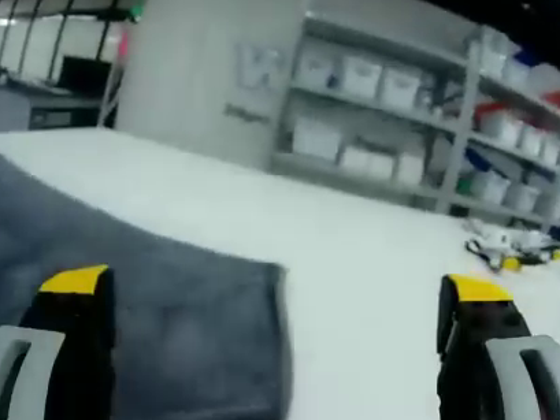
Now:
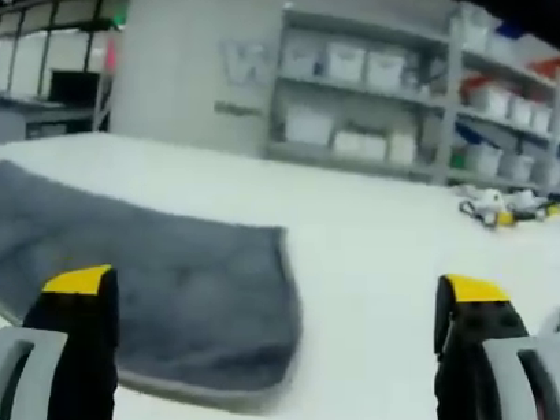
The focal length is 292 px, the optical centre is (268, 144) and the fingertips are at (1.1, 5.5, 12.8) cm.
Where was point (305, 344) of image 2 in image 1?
[294, 410]
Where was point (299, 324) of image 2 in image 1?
[288, 389]
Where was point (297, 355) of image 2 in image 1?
out of view
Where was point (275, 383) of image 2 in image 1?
out of view
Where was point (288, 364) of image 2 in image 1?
out of view
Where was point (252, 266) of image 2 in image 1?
[244, 310]
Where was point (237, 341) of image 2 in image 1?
[223, 402]
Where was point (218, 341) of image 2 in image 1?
[202, 400]
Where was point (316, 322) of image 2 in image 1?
[307, 385]
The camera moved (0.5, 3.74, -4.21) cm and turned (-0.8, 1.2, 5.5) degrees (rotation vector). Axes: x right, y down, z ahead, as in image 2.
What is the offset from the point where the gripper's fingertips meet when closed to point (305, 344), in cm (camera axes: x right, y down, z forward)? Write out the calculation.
Match in image 1: (294, 410)
Lens distortion: too large to triangulate
Depth ≈ 21.5 cm
Right of the camera ≈ 3.3 cm
Down from the camera ≈ 17.8 cm
From the fingertips = (right, down, depth) - fingertips = (3.3, 17.8, 21.5) - (1.1, 5.5, 12.8) = (2.2, 12.3, 8.7) cm
Between the fingers? no
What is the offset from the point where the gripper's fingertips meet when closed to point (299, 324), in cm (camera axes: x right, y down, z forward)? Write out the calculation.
Match in image 1: (288, 389)
Lens distortion: too large to triangulate
Depth ≈ 22.1 cm
Right of the camera ≈ 2.7 cm
Down from the camera ≈ 15.9 cm
From the fingertips = (right, down, depth) - fingertips = (2.7, 15.9, 22.1) - (1.1, 5.5, 12.8) = (1.6, 10.4, 9.3) cm
Between the fingers? no
